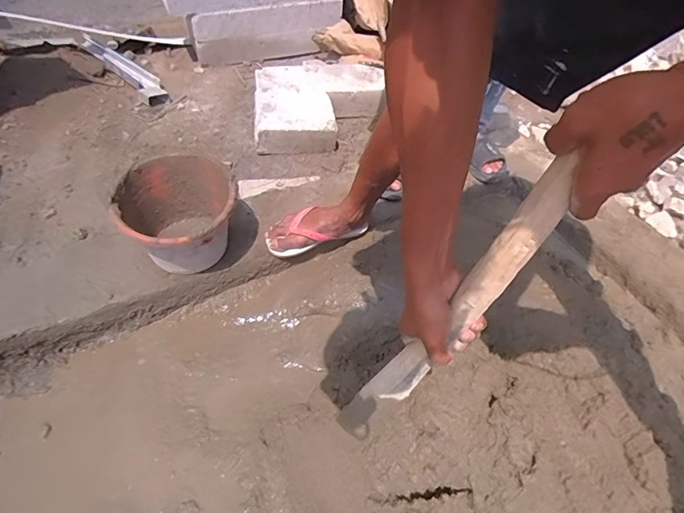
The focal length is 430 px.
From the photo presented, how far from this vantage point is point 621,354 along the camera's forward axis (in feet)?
2.60

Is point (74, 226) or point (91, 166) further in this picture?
point (91, 166)

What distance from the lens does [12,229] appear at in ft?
3.35

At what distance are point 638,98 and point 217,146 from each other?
46.91 inches

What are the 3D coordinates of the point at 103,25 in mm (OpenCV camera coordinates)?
(-950, -921, 1707)

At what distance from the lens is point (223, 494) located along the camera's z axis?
71.5 cm

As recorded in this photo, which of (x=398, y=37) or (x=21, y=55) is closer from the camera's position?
(x=398, y=37)

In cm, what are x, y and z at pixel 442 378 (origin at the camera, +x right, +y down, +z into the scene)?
(15.0, 18.3, 63.9)

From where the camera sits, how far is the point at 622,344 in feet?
2.65

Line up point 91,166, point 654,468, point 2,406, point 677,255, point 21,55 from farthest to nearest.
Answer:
point 21,55 → point 91,166 → point 677,255 → point 2,406 → point 654,468

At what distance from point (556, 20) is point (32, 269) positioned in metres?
0.97

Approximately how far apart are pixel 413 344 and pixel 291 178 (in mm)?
816

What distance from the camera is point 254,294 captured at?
37.65 inches

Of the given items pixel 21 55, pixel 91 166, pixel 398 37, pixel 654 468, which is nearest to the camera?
pixel 398 37

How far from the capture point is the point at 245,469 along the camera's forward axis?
735mm

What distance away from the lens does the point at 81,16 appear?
1.66m

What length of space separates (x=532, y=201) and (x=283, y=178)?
3.039 ft

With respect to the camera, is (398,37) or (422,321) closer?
(398,37)

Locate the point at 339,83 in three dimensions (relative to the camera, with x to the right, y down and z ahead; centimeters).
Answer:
(-0.8, -58.0, 143.0)

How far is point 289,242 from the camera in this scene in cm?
92.6

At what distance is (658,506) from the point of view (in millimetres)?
664

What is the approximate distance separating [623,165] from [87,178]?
125.5 centimetres

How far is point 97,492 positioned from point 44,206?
28.18 inches
